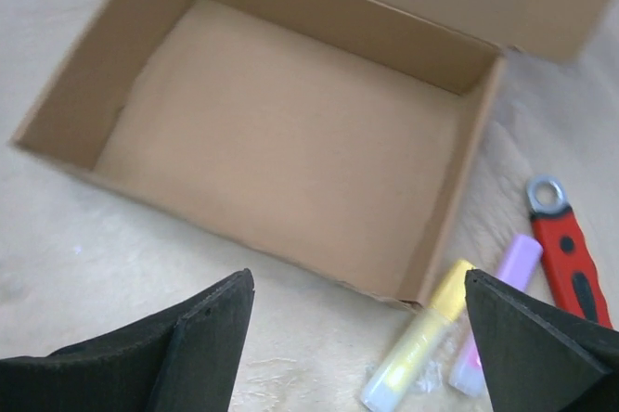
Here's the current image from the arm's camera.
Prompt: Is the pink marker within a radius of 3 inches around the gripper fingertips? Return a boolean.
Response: false

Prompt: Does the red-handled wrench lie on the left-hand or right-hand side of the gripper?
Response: Confirmed: right.

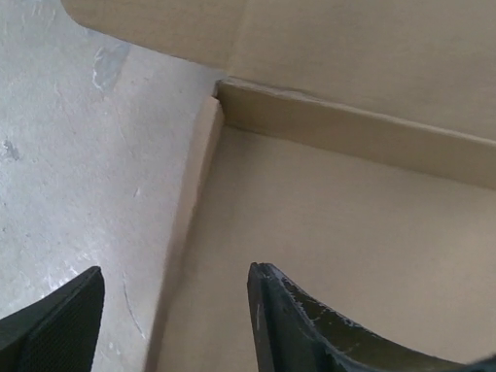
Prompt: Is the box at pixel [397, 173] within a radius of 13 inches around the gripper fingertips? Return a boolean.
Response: true

